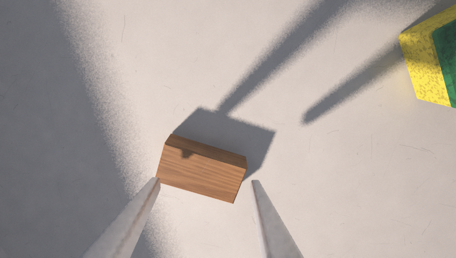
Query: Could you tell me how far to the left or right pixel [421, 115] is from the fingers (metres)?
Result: 0.19 metres right.
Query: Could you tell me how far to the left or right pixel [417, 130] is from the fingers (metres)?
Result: 0.19 metres right.
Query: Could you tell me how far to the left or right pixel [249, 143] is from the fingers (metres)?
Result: 0.04 metres right.
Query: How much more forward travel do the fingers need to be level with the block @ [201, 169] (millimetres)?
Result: 17 millimetres from the fingertips.
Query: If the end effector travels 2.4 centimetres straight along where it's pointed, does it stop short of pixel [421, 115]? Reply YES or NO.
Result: YES
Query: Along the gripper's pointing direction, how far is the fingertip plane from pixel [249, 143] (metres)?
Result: About 0.04 metres, forward only.
